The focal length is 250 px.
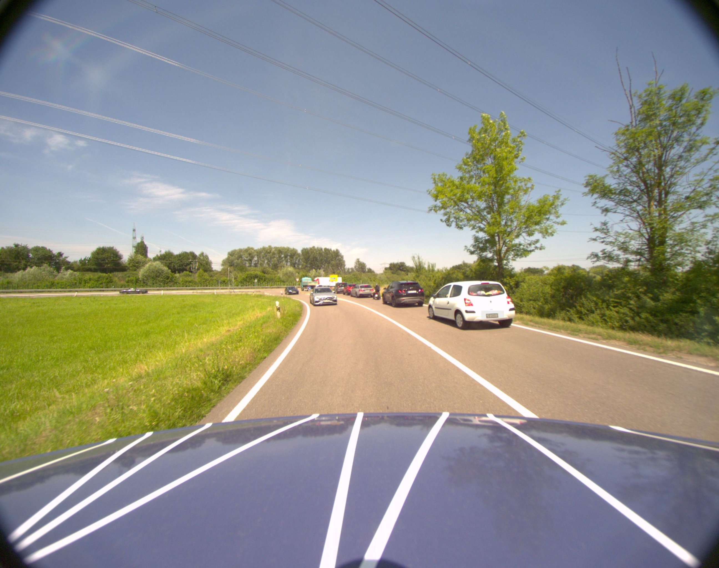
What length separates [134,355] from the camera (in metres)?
9.45

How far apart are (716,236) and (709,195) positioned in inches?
40.7

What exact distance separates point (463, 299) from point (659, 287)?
5679 mm

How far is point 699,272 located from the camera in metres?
6.43

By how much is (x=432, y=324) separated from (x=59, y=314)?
29545 millimetres

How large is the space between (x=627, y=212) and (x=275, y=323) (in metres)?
12.9

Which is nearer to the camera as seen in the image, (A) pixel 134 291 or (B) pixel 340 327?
(B) pixel 340 327

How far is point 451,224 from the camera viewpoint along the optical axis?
1643cm

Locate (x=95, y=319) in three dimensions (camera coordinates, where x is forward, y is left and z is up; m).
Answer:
(18.03, 19.00, -2.30)

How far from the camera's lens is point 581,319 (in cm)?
853

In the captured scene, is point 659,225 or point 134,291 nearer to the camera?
point 659,225

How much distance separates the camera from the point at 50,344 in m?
11.1

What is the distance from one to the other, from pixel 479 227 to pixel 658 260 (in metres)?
7.79

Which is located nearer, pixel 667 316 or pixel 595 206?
pixel 667 316

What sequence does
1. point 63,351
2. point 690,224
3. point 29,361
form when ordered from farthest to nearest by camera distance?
point 63,351 > point 29,361 > point 690,224

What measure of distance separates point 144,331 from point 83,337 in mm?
2182

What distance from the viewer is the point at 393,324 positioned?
992 centimetres

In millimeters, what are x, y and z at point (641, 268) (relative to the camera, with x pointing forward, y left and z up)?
(7695, -8544, 561)

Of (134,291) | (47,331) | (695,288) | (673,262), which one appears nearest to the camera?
(695,288)

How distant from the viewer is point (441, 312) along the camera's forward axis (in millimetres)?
8819

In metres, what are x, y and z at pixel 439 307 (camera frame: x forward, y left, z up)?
(8.99, -2.81, -0.76)

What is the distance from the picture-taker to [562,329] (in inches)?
294

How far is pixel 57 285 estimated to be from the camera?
56.6 metres
